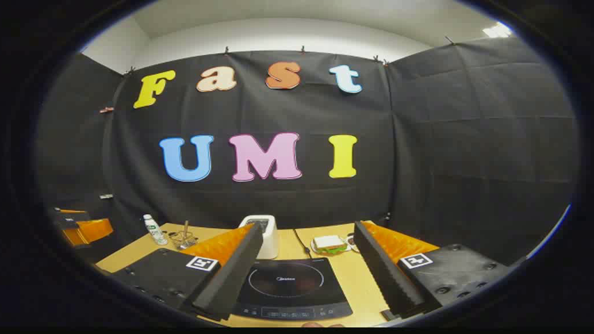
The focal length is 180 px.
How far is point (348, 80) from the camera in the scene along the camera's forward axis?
3.138 feet

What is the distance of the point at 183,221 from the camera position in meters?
0.879

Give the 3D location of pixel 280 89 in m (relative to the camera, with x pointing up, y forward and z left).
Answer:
(0.509, 0.913, 0.102)

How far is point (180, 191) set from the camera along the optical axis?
0.857 metres

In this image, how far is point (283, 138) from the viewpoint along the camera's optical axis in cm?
93.6

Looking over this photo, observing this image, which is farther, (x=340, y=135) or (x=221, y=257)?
(x=340, y=135)

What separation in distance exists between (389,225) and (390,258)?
119.1 centimetres

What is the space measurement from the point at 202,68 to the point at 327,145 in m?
0.986

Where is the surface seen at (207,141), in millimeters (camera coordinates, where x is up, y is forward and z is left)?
(163, 897, 517)

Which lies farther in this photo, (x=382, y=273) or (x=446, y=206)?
(x=446, y=206)

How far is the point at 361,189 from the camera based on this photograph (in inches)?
40.31

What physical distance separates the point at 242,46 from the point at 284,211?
4.196ft

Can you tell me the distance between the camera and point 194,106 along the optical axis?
2.710 ft

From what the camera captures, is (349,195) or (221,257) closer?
(221,257)

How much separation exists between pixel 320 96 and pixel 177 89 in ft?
2.956

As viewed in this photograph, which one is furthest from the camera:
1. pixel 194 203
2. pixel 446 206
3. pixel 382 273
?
pixel 194 203

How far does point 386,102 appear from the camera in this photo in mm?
1011

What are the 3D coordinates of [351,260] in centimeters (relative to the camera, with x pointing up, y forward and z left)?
(-37.9, 50.6, -18.6)

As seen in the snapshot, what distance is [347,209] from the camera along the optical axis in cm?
101.8

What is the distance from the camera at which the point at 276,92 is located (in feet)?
2.961

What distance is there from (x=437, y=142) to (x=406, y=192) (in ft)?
1.368

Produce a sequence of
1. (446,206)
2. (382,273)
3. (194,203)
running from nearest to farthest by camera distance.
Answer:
1. (382,273)
2. (446,206)
3. (194,203)

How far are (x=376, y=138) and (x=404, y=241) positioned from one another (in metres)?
1.066
